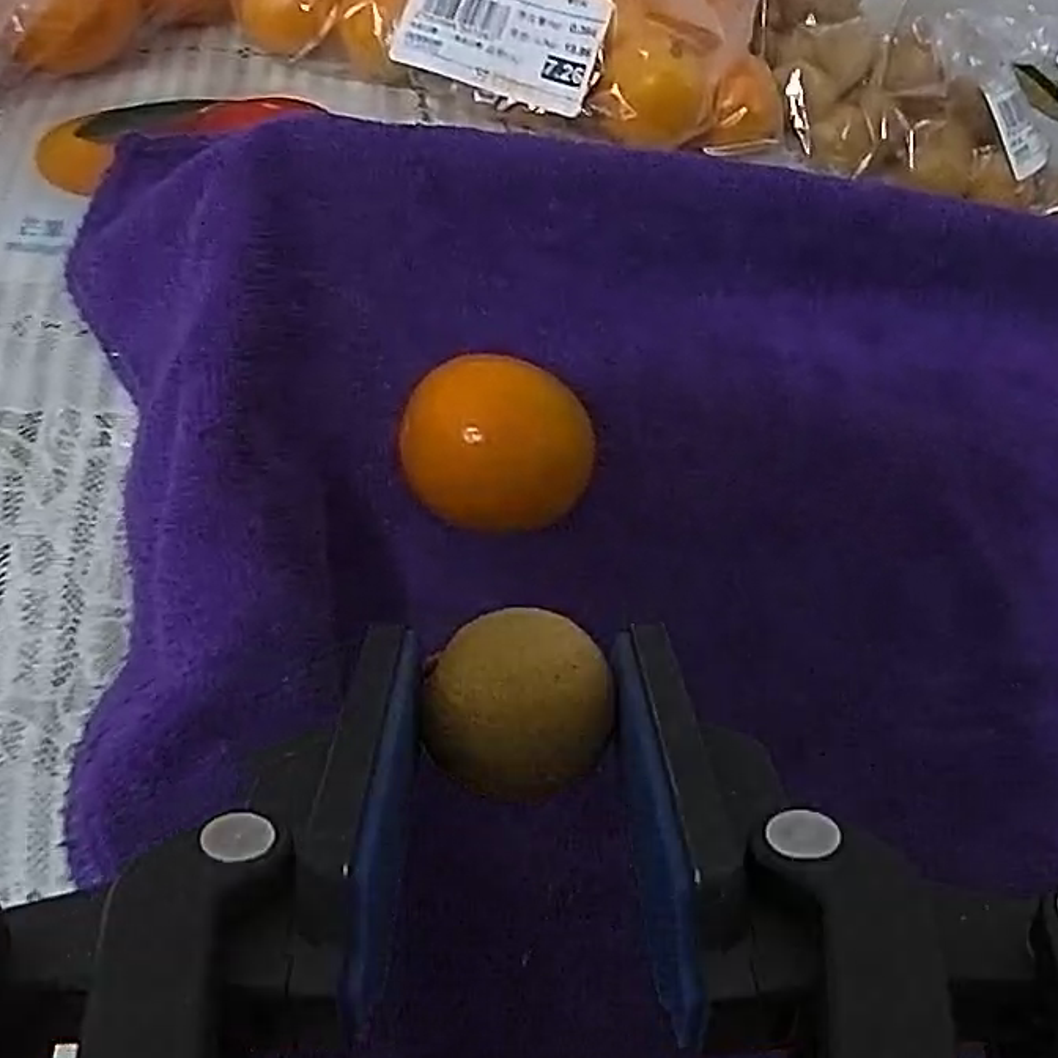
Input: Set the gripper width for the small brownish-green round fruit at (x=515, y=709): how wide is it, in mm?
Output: Approximately 22 mm.
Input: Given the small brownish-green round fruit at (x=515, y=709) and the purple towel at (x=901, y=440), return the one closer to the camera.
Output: The small brownish-green round fruit.
